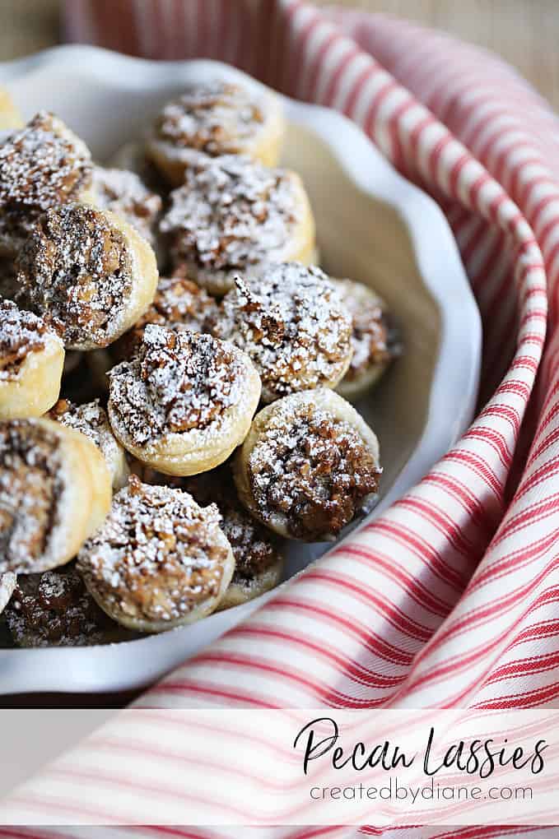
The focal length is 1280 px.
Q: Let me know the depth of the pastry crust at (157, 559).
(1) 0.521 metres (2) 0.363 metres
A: (2)
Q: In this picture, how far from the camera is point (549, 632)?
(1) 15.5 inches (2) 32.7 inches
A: (1)
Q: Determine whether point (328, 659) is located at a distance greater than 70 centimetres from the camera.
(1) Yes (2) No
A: (2)
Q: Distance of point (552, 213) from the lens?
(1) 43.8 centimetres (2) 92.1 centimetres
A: (1)
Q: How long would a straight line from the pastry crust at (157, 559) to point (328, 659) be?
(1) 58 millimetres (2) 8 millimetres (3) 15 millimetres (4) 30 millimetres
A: (1)
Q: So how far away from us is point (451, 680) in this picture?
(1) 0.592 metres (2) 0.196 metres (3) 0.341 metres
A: (3)
